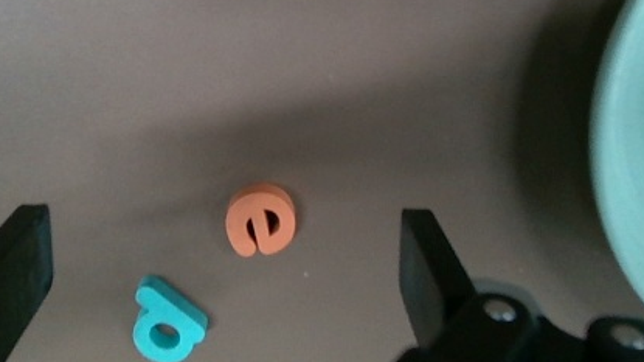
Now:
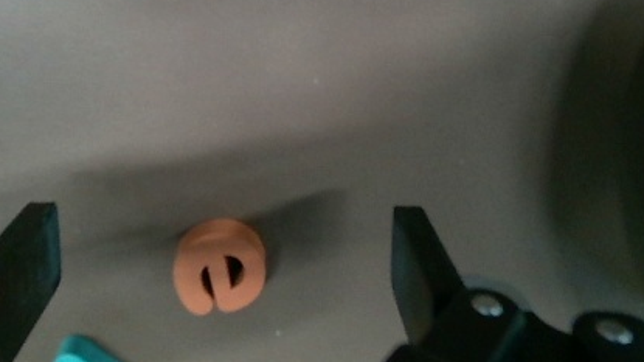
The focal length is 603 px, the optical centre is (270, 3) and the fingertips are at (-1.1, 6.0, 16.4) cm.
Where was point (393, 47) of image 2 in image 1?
[389, 49]
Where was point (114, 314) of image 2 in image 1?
[180, 256]
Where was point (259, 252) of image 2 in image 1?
[291, 208]
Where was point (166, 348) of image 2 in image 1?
[220, 284]
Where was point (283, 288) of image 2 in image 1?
[309, 237]
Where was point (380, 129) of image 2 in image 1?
[382, 113]
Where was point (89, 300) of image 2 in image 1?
[159, 245]
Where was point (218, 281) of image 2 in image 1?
[259, 230]
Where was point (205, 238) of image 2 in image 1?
[248, 195]
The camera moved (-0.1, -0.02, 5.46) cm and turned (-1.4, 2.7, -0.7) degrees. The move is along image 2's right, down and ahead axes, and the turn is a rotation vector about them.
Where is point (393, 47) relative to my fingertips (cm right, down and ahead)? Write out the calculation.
Match in image 1: (389, 49)
Lens distortion: small
Corrected for the turn = (389, 49) rotated by (1.4, -2.7, 0.7) degrees = (359, 35)
Shift in x = 359 − 393 = -34 px
Pixels from centre = 359 − 270 = 89 px
Depth = (focal length × move right − pixels from centre × move ahead) ÷ shift = (603 × (-0.1) − 89 × 5.46) ÷ (-34) = (-60.3 − 485.94) ÷ (-34) = -546.24 ÷ (-34) = 16.1 cm
Right of the camera = (x − centre x) × depth ÷ focal length = (393 − 270) × 16.1 ÷ 603 = 3.3 cm
Down from the camera = (y − centre y) × depth ÷ focal length = (47 − 3) × 16.1 ÷ 603 = 1.2 cm
Offset = (right, down, depth) − fingertips = (3.3, 1.2, 16.1) − (-1.1, 6.0, 16.4) = (4.4, -4.8, -0.3) cm
If I closed now, would that point be between the fingertips? no
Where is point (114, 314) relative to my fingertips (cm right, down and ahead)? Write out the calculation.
Match in image 1: (180, 256)
Lens distortion: small
Corrected for the turn = (180, 256) rotated by (1.4, -2.7, 0.7) degrees = (149, 240)
Shift in y = 240 − 314 = -74 px
Pixels from centre = 240 − 3 = 237 px
Depth = (focal length × move down − pixels from centre × move ahead) ÷ shift = (603 × (-0.02) − 237 × 5.46) ÷ (-74) = (-12.06 − 1294.02) ÷ (-74) = -1306.08 ÷ (-74) = 17.6 cm
Right of the camera = (x − centre x) × depth ÷ focal length = (114 − 270) × 17.6 ÷ 603 = -4.6 cm
Down from the camera = (y − centre y) × depth ÷ focal length = (314 − 3) × 17.6 ÷ 603 = 9.1 cm
Offset = (right, down, depth) − fingertips = (-4.6, 9.1, 17.6) − (-1.1, 6.0, 16.4) = (-3.5, 3.1, 1.2) cm
If I closed now, would that point be between the fingertips? no
